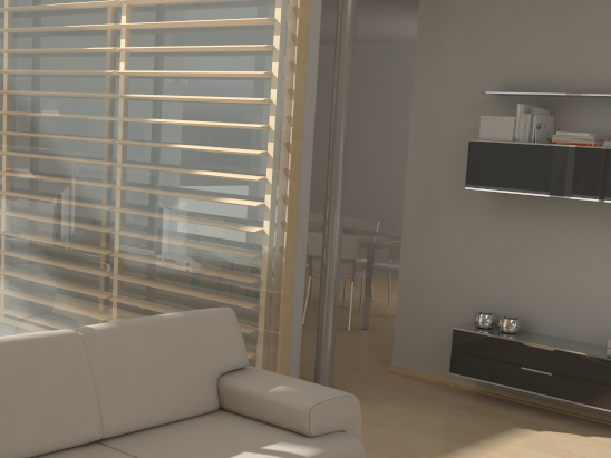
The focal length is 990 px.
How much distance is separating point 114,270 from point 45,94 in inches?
37.4

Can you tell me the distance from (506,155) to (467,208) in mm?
633

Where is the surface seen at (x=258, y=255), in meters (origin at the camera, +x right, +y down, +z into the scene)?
(-0.28, 0.16, 5.75)

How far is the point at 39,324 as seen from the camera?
4616 mm

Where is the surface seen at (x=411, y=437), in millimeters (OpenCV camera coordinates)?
(594, 1164, 5488)

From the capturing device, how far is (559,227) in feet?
20.4

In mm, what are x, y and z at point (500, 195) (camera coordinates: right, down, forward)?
(1258, -214, 6461)

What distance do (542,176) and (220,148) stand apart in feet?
6.40

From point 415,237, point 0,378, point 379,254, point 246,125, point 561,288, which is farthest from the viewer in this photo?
point 379,254

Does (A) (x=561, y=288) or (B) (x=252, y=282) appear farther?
(A) (x=561, y=288)

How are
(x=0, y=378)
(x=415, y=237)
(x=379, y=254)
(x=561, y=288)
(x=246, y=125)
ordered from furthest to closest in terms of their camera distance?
(x=379, y=254) > (x=415, y=237) > (x=561, y=288) > (x=246, y=125) > (x=0, y=378)

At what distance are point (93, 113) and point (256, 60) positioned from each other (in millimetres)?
1183

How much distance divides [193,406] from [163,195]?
1392 mm

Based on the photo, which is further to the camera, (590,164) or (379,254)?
(379,254)

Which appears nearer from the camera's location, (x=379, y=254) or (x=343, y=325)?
(x=343, y=325)

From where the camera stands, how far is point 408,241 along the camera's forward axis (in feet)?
22.7

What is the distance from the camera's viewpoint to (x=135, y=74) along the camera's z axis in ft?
16.1

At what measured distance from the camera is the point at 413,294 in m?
6.92

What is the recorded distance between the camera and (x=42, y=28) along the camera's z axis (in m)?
4.47

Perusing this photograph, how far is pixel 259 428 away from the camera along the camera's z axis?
406cm

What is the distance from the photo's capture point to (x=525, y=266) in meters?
6.36

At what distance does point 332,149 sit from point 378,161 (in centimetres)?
560

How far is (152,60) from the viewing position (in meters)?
4.98
